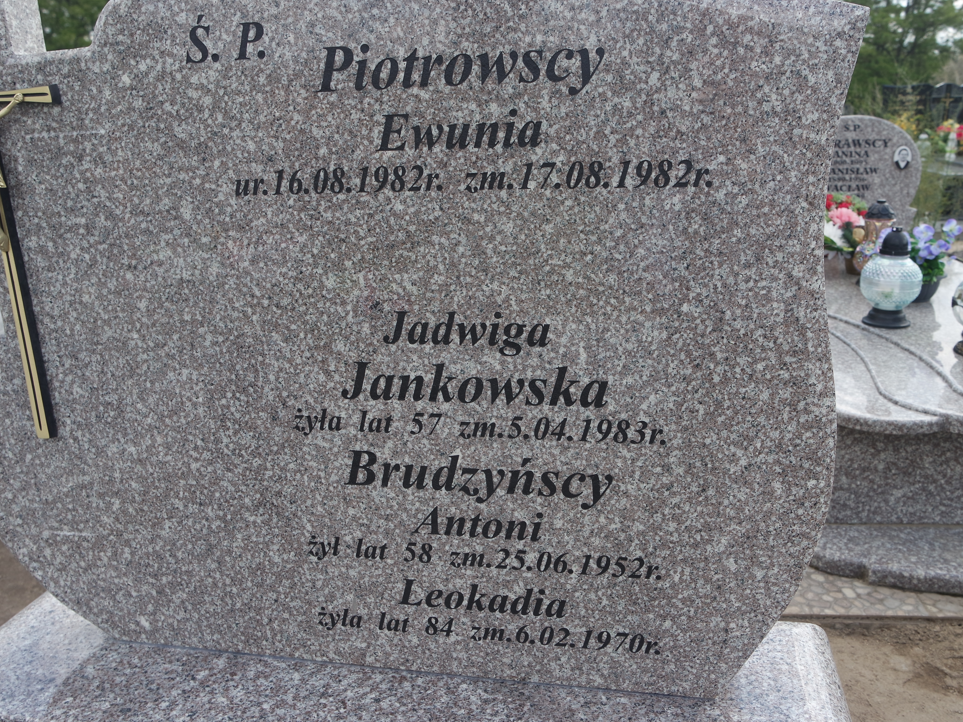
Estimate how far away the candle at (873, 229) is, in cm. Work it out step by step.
Edges: (887, 203), (853, 265)
True size ≈ 25.8 cm
Size in the image = √((887 − 853)² + (265 − 203)²) = 71 px
Focal length ≈ 750 px
Distance = focal length × true size ÷ size in the image = 750 × 25.8 ÷ 71 = 272.5 cm
